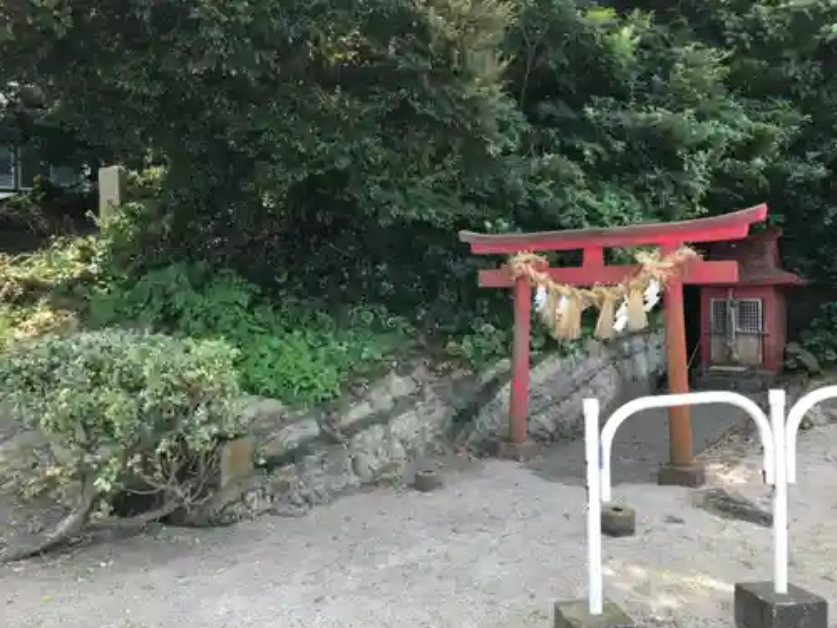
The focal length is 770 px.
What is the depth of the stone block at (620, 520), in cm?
499.2
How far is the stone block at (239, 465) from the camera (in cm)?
520.7
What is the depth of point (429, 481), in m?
6.117
